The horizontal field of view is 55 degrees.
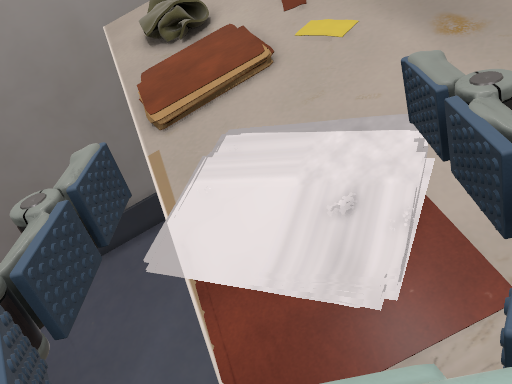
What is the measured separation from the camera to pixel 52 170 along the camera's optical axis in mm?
1518

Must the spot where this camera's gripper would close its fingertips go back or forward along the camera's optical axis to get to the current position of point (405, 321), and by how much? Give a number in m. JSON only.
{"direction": "forward", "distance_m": 0.206}

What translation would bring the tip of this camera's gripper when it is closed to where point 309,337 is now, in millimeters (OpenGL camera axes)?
(43, -134, -227)

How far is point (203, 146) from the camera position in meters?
0.638

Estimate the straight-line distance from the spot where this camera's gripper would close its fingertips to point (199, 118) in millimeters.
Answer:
532

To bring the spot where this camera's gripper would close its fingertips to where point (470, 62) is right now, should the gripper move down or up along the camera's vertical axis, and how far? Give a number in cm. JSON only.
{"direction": "up", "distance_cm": 13.0}

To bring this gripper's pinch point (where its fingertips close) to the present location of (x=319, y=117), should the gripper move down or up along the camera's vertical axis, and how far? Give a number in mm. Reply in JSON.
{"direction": "up", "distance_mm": 73}

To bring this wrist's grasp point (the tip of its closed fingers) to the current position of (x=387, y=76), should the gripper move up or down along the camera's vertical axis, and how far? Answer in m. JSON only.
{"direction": "up", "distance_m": 0.124}

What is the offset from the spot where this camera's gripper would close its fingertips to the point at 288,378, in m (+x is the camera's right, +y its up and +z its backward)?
(0.025, -0.160, -0.210)

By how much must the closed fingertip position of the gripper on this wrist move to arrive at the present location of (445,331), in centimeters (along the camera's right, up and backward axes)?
(13.8, -11.8, -18.9)

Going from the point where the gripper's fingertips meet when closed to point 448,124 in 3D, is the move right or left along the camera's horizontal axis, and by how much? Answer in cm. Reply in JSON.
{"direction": "right", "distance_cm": 5.2}

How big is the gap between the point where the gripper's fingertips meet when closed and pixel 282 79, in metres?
0.527

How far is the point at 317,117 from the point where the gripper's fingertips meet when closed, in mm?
433

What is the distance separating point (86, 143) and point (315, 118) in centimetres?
109.2

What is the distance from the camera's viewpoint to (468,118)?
0.119 metres

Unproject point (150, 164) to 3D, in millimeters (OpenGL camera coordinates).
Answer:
(-141, 37, -656)

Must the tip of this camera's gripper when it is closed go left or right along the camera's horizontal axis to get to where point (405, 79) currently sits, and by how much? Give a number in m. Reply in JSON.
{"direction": "right", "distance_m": 0.051}

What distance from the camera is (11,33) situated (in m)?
1.263

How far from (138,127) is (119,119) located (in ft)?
2.652

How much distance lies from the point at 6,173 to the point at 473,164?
1574 millimetres
